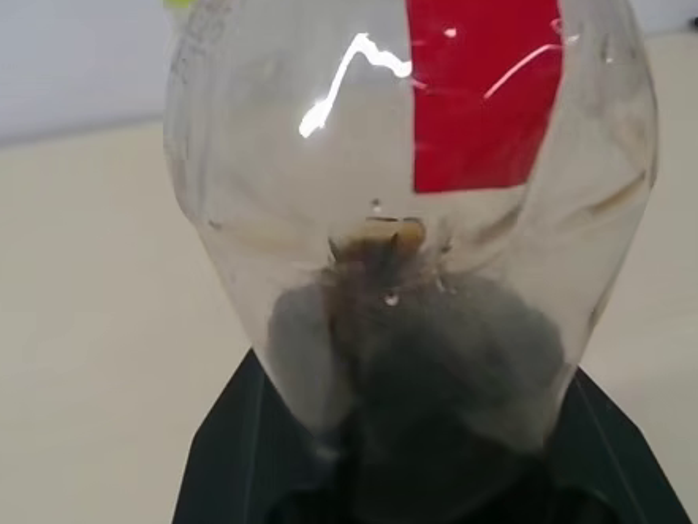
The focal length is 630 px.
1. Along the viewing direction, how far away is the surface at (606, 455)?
Depth: 7.0 centimeters.
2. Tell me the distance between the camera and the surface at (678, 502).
Its depth is about 6.6 centimeters.
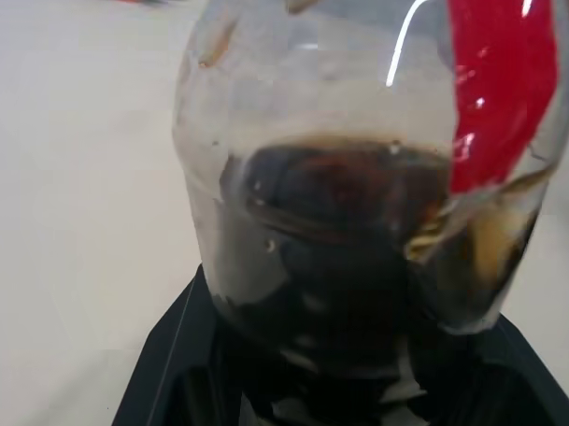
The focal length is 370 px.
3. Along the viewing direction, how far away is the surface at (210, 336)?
Depth: 6.6 centimeters.
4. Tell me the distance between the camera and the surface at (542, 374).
Its depth is about 6.5 centimeters.
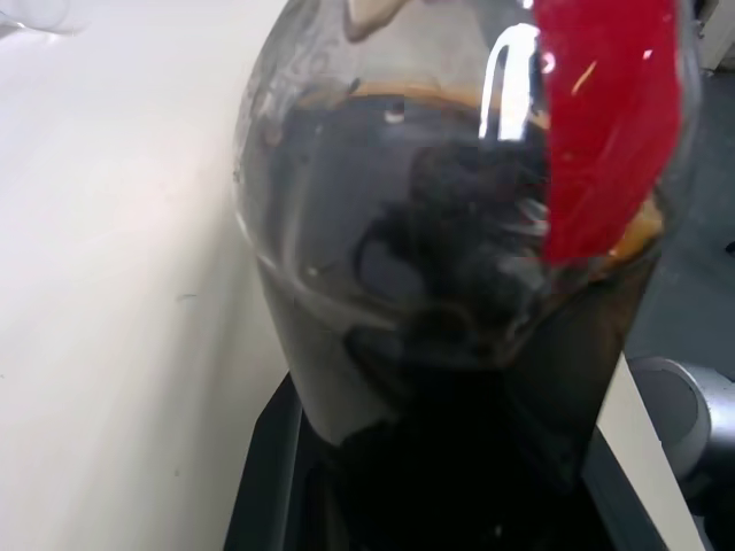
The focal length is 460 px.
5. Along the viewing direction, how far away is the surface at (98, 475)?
Depth: 11.9 centimeters.
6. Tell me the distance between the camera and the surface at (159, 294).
Its depth is about 15.8 centimeters.
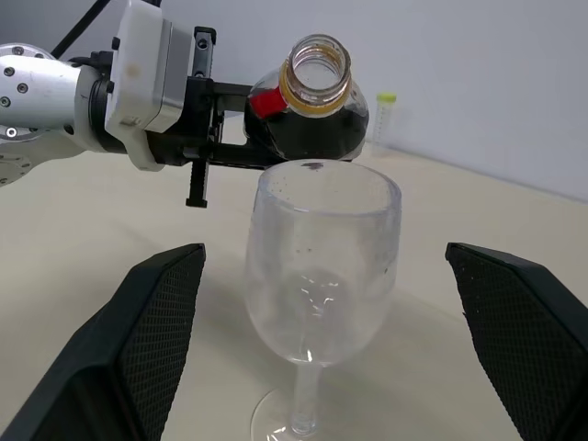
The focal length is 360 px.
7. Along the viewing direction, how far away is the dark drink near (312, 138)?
Depth: 18.1 centimeters.
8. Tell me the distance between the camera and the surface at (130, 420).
Its depth is about 6.1 centimeters.
